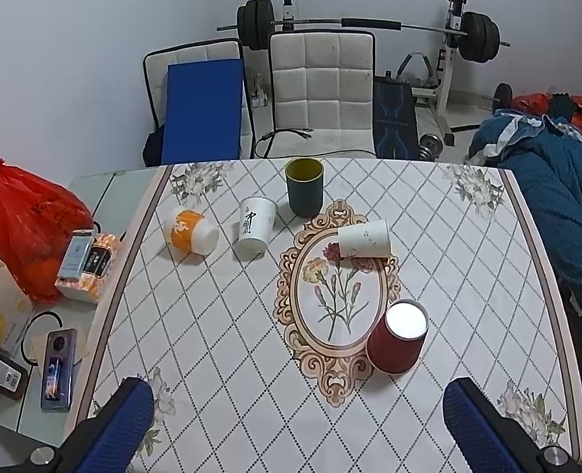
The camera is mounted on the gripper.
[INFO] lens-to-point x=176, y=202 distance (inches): 30.4
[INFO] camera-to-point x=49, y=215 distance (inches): 24.3
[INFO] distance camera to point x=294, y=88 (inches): 52.7
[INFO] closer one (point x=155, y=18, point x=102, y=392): point x=102, y=392
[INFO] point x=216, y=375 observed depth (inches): 20.3
